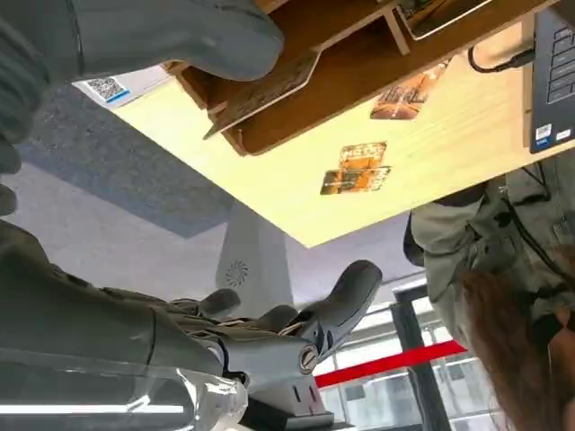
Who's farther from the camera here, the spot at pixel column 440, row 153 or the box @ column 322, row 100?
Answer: the spot at pixel column 440, row 153
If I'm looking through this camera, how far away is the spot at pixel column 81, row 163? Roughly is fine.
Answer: 160 cm
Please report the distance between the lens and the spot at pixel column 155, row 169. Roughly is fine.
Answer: 171 cm
